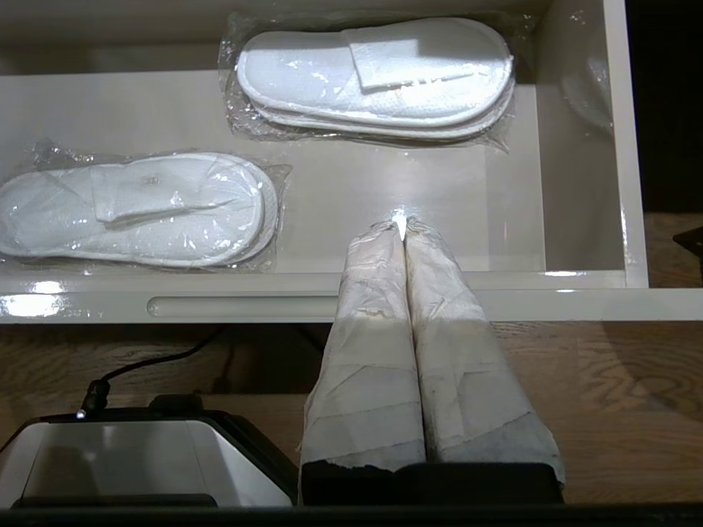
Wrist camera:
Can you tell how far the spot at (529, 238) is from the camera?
469 mm

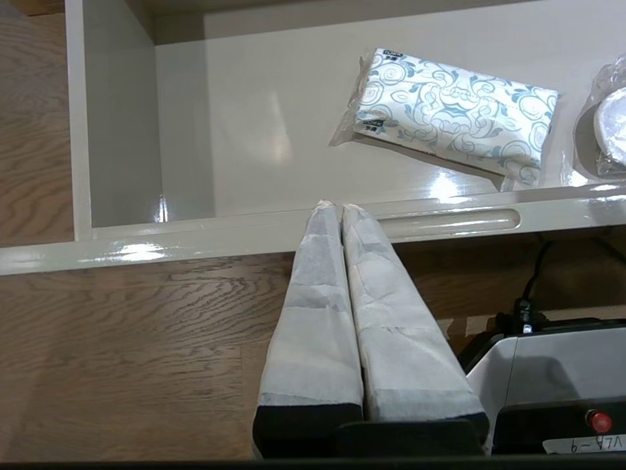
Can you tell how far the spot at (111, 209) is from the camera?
369 mm

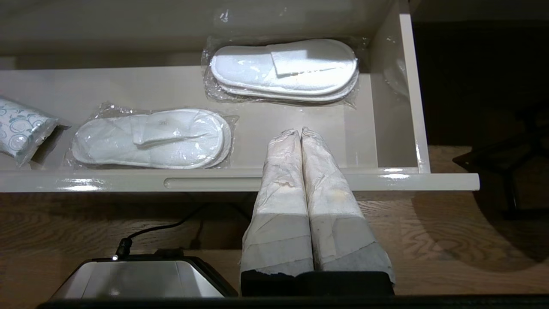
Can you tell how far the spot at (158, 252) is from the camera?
850 mm

